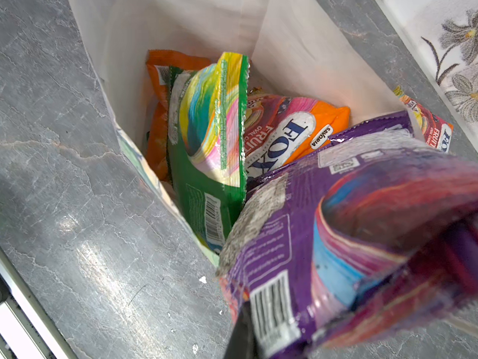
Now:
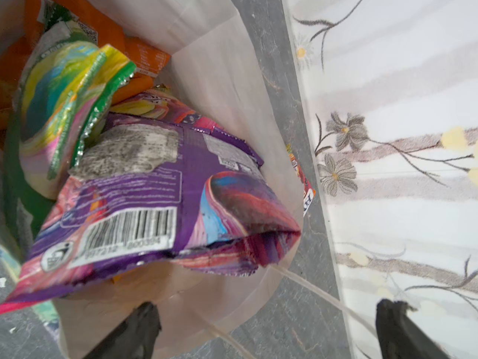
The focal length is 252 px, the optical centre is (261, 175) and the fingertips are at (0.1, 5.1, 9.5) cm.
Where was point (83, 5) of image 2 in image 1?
[179, 57]
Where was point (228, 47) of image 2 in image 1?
[285, 7]
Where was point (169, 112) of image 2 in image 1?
[264, 110]
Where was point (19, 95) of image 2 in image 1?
[176, 132]
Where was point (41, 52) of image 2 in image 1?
[179, 95]
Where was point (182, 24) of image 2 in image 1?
[245, 21]
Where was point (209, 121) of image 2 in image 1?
[299, 99]
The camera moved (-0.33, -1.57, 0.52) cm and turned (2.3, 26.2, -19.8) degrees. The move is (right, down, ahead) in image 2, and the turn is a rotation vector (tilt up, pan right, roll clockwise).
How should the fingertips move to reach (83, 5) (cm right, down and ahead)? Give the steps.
In image 1: (179, 57)
Lens distortion: small, but non-square pixels can throw off triangulation
Depth ≈ 19.7 cm
Right of the camera ≈ -14.0 cm
Down from the camera ≈ -12.4 cm
From the fingertips = (right, down, depth) - fingertips = (-14.0, -12.4, 19.7) - (0.1, 5.1, 9.5) = (-14.1, -17.5, 10.2) cm
Between the fingers? no
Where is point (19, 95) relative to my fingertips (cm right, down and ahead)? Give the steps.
In image 1: (176, 132)
Lens distortion: small, but non-square pixels can throw off triangulation
Depth ≈ 14.6 cm
Right of the camera ≈ -14.1 cm
Down from the camera ≈ -4.3 cm
From the fingertips = (right, down, depth) - fingertips = (-14.1, -4.3, 14.6) - (0.1, 5.1, 9.5) = (-14.2, -9.4, 5.1) cm
Between the fingers? no
